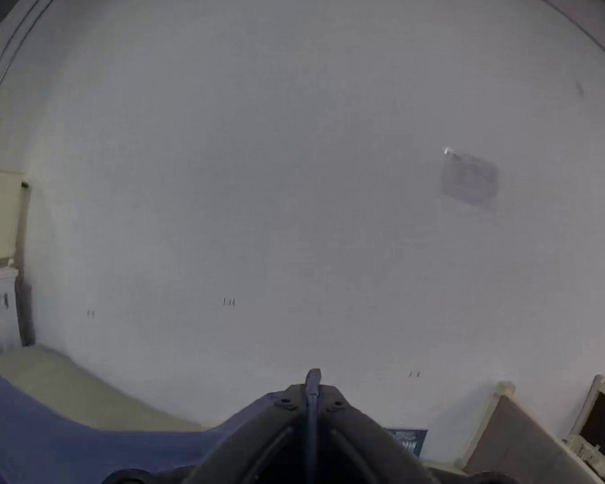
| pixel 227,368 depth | 71 centimeters |
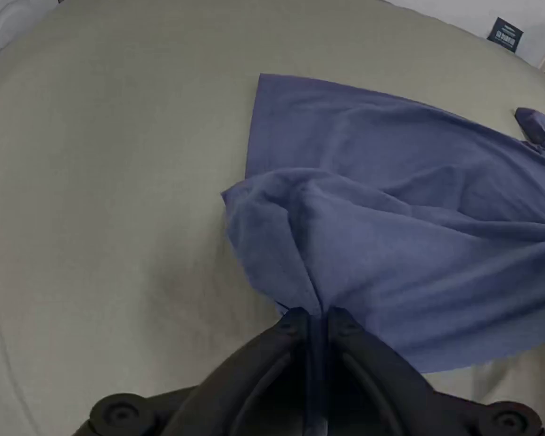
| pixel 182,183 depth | 22 centimeters |
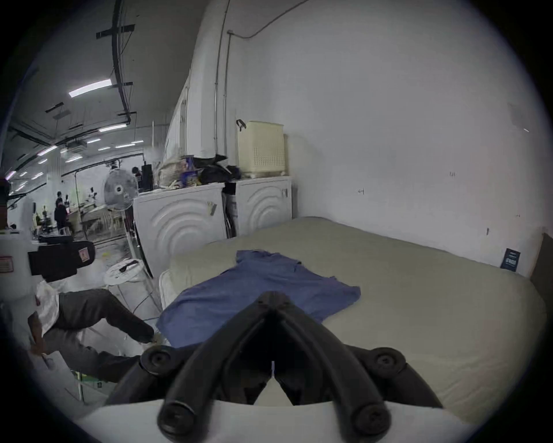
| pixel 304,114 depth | 127 centimeters |
